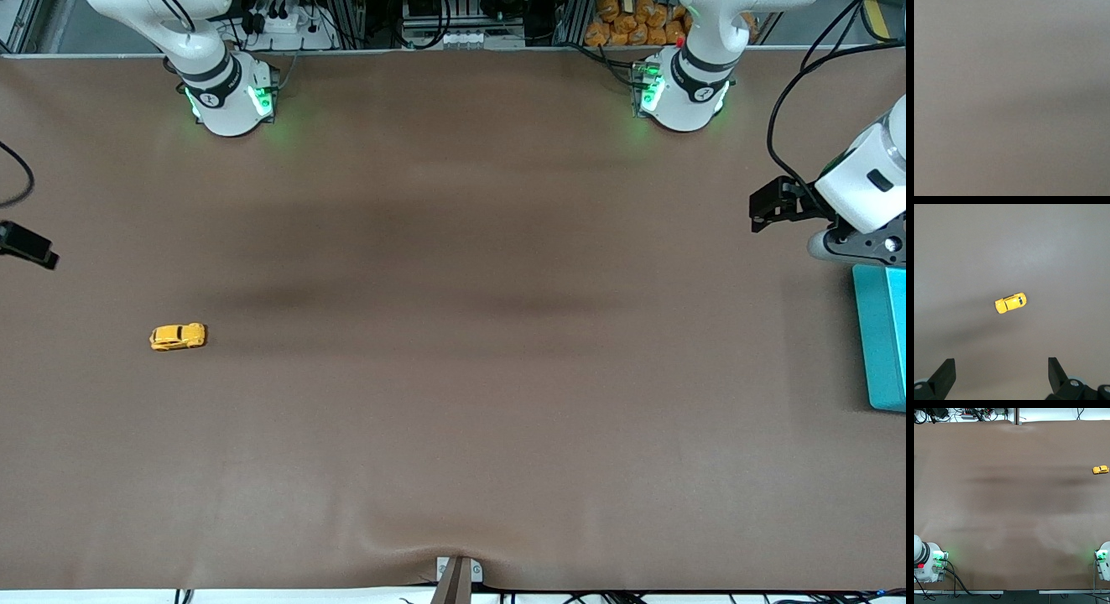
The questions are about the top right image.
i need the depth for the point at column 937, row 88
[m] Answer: Approx. 0.559 m
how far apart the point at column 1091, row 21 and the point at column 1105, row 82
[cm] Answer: Approx. 9.3 cm
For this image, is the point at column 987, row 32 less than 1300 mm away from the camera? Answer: Yes
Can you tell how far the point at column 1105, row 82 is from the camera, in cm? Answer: Approx. 60.8 cm
